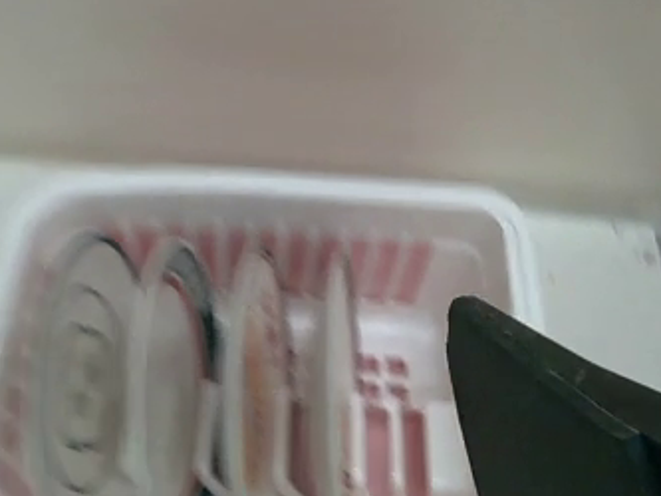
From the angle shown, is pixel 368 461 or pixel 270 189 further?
pixel 368 461

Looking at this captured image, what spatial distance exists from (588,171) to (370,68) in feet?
0.691

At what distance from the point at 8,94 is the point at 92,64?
0.270 ft

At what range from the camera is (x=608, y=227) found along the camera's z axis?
0.682 metres

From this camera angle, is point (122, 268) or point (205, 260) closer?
point (122, 268)

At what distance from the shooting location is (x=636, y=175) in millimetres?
652

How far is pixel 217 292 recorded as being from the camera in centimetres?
55.5

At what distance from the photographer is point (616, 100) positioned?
578 millimetres

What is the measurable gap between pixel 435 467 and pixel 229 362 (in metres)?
0.161

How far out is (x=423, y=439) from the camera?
0.505 meters

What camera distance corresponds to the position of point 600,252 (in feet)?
2.185

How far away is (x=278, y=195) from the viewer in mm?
475

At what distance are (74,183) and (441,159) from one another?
0.304 metres

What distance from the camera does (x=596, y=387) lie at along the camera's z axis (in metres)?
0.101

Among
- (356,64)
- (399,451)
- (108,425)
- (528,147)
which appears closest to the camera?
(108,425)

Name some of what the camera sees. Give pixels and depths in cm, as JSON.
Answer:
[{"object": "plates", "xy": [173, 409], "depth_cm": 44.8}]

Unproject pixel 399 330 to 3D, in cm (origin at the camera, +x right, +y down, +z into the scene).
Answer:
(4.9, 5.9, 58.2)

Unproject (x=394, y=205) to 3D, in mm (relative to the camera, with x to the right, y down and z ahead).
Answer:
(38, -26, 484)
